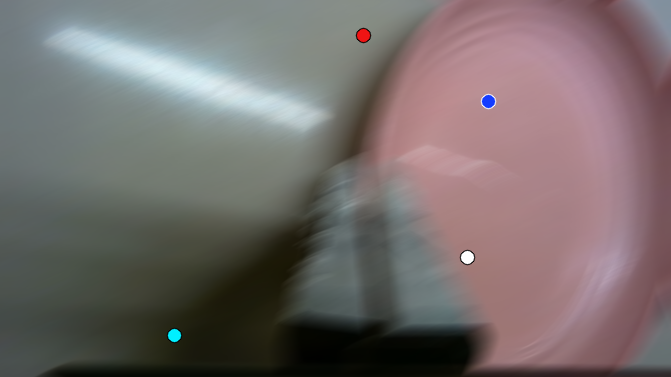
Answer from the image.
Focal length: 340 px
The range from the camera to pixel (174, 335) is 121mm.
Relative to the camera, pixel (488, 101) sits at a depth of 167mm.
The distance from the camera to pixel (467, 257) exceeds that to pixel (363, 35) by 26mm.
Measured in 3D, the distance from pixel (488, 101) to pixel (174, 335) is 170mm.
